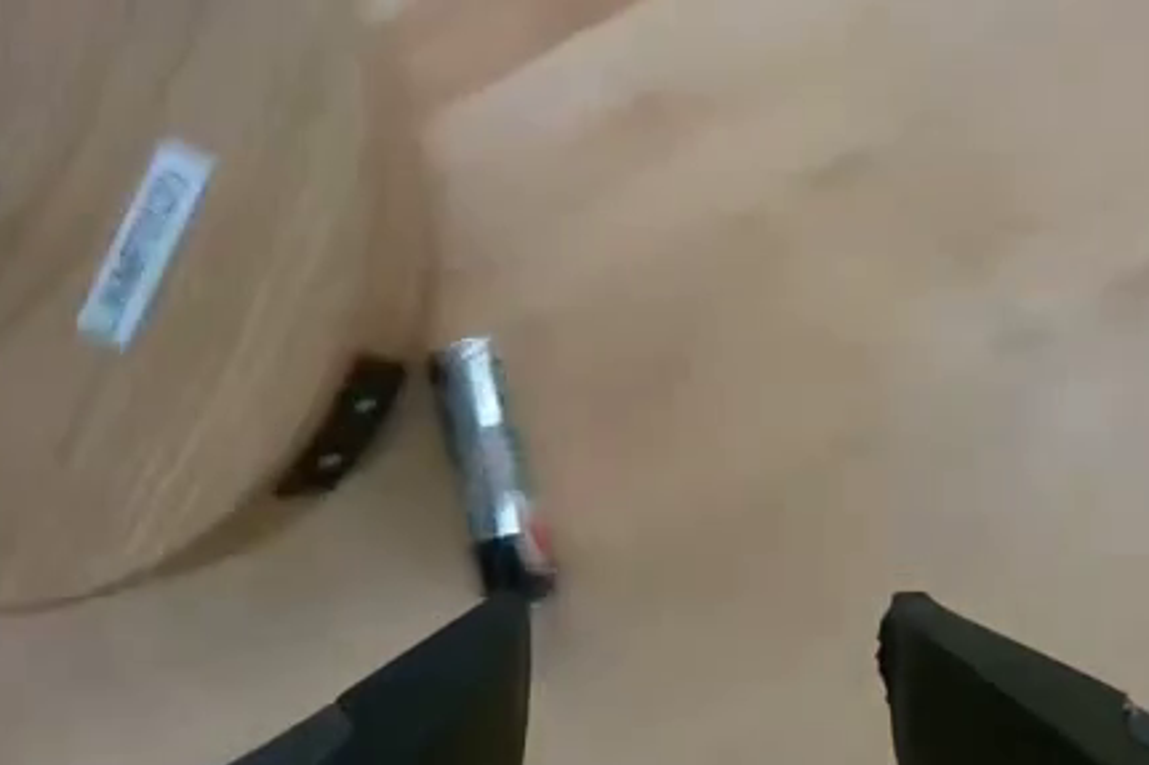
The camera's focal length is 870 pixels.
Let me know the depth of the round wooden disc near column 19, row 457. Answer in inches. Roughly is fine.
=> 6
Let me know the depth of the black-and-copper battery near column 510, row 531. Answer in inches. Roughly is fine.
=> 7
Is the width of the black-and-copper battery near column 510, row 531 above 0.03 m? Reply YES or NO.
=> NO
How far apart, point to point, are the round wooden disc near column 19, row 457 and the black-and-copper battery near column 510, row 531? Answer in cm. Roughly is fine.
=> 9
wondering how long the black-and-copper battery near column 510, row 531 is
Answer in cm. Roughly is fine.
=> 5
